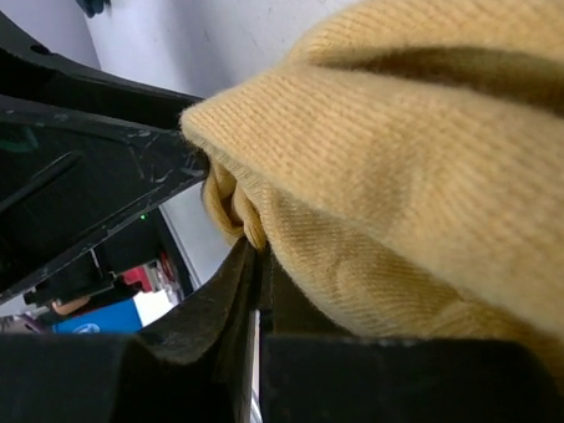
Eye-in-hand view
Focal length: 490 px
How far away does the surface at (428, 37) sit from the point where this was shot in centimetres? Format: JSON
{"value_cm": 5.6}

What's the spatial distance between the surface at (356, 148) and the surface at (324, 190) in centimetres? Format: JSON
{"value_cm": 0.7}

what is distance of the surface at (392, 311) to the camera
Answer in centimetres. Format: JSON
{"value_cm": 7.6}

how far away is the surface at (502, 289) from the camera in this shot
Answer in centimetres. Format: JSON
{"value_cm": 4.9}

